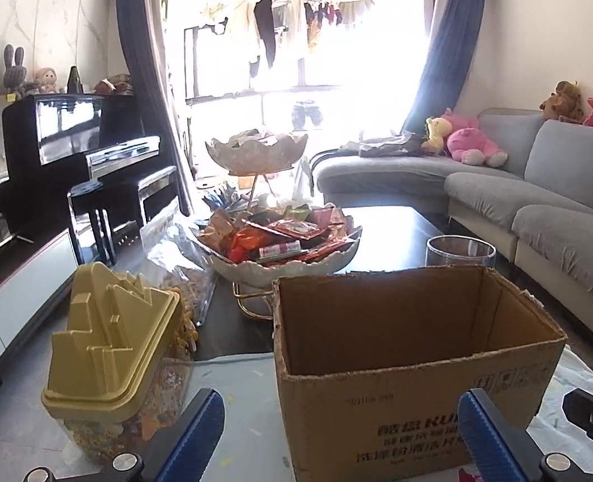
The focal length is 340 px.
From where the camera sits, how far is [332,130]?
4.06m

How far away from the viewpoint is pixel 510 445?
0.06 meters

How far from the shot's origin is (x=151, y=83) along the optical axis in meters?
2.30

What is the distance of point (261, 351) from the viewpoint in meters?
0.46

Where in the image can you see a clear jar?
[121, 361]

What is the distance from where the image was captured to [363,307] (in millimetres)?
341

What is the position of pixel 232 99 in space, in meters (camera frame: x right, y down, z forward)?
(-0.804, -1.730, 3.886)

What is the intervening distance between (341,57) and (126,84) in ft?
6.76

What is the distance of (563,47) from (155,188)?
9.394 ft

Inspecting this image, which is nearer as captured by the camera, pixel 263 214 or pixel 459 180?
pixel 263 214

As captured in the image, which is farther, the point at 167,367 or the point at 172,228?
the point at 172,228

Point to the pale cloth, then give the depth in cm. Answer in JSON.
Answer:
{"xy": [245, 479], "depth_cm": 26.8}

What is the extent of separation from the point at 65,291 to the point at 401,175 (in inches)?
72.45

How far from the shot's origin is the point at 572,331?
95.5cm

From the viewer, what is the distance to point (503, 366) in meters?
0.20

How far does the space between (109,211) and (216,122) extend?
2348 mm

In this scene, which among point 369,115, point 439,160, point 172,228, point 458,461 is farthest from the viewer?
point 369,115

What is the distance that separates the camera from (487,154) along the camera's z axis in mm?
2006

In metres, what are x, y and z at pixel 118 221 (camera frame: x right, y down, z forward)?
(-1.176, -0.167, 2.056)

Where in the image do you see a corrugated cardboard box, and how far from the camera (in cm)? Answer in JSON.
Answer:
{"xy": [401, 384], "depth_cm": 20.0}
